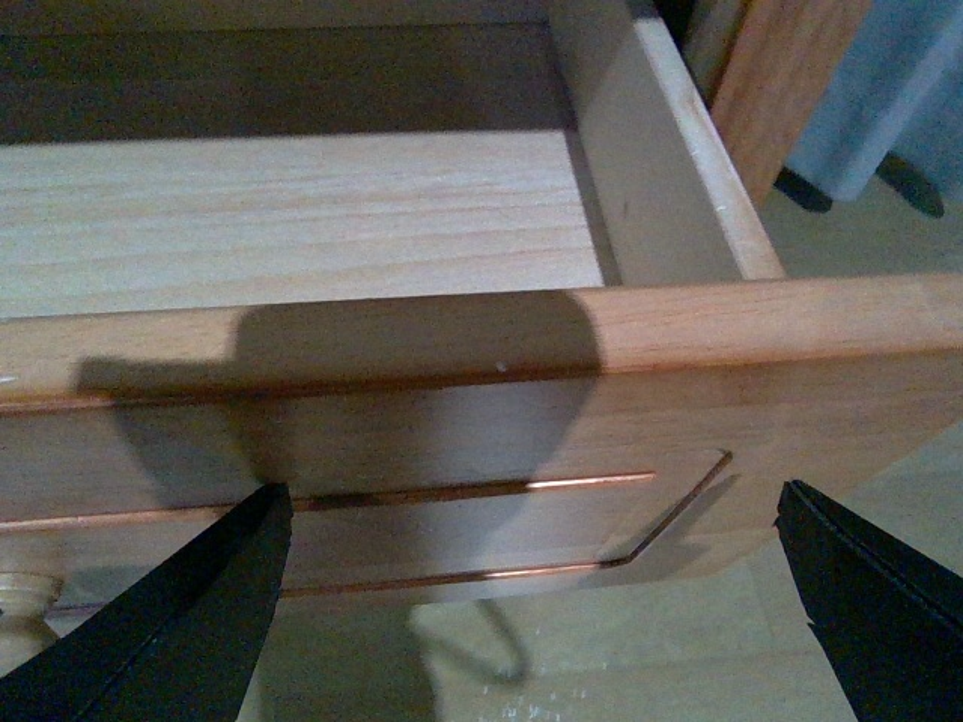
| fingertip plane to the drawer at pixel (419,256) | 5.6 inches |
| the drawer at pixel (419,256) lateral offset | 1.3 inches left |
